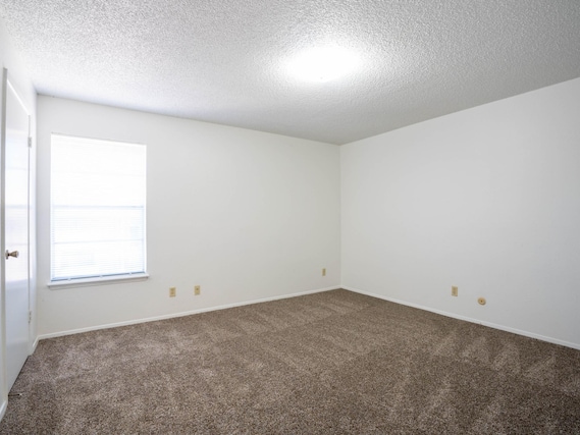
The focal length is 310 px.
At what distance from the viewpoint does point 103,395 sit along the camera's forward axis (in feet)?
6.89

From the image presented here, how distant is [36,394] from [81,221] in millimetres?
1731

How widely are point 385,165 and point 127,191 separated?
134 inches

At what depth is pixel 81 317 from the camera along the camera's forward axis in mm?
3272

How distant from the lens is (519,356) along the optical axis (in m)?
2.63

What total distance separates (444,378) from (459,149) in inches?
101

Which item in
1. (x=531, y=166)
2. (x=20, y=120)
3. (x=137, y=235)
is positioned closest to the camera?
(x=20, y=120)

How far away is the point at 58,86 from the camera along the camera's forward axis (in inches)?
115

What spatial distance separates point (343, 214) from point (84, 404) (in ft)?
13.5

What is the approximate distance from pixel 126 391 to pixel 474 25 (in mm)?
3337

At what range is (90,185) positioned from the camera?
3.36 m

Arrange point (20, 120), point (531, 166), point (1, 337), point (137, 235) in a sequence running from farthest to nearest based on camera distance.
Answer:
point (137, 235) → point (531, 166) → point (20, 120) → point (1, 337)

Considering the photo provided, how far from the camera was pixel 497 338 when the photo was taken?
3011 millimetres

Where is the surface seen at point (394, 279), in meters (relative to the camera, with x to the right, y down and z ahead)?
(1.48, 0.87, 4.38)

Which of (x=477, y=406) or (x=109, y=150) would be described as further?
(x=109, y=150)

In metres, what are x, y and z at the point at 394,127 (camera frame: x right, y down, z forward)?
(1.45, -1.23, 4.28)

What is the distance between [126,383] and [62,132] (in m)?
2.52

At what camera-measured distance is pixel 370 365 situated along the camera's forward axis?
8.20 ft

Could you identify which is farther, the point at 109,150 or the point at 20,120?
the point at 109,150

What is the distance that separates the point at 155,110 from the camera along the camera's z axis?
3580 mm

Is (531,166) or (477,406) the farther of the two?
(531,166)

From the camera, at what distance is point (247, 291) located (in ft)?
14.3

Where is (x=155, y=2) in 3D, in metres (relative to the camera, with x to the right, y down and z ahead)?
(-0.77, -1.23, 1.80)
